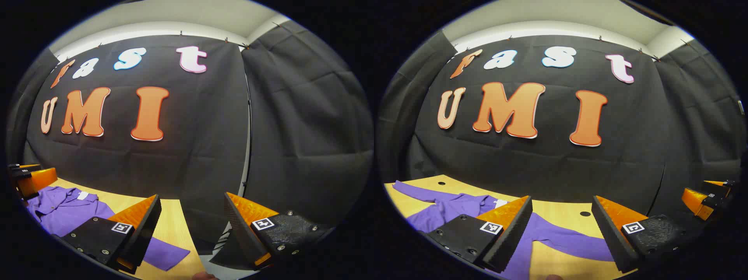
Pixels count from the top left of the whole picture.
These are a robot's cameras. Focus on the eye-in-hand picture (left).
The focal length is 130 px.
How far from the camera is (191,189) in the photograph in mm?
675

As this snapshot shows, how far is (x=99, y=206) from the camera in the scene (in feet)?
1.342

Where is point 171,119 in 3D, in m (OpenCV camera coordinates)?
(-0.075, -0.120, 0.614)

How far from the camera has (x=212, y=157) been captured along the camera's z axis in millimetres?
663

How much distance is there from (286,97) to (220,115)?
0.379 metres

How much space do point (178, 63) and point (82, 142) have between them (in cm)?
75.0

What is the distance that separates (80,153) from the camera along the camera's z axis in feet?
1.780

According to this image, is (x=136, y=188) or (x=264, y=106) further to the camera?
(x=136, y=188)

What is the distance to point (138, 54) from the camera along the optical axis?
0.554m

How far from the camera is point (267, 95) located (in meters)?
0.538

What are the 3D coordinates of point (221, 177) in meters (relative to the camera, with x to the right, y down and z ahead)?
(0.195, 0.238, 0.660)

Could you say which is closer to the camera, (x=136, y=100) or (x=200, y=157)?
(x=136, y=100)

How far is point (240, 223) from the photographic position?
0.234 feet

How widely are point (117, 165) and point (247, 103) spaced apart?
0.822 meters

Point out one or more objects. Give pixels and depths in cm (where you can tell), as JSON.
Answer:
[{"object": "garment", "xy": [66, 210]}, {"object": "table", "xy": [171, 218], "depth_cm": 45.6}]

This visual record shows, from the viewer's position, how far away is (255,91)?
616mm

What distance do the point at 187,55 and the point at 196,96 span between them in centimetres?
31.7
